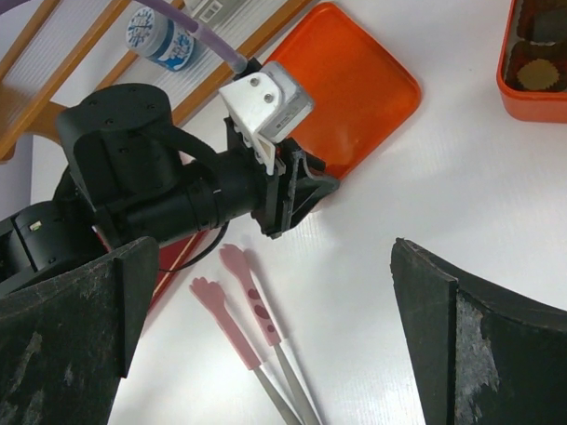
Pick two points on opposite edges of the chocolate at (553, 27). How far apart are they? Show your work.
Real size ≈ 2.4 cm
Edge pixels: (551, 10), (555, 41)
Size in the image = √((555 − 551)² + (41 − 10)²) = 31 px
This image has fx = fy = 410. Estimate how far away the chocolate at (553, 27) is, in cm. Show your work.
Distance from the camera = focal length × real size ÷ size in the image = 410 × 2.4 ÷ 31 = 31.7 cm
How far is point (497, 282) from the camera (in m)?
0.335
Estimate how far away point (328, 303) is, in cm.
41.5
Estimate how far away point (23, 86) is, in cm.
54.5
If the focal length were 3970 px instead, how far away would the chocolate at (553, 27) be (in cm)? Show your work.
Distance from the camera = focal length × real size ÷ size in the image = 3970 × 2.4 ÷ 31 = 307.4 cm
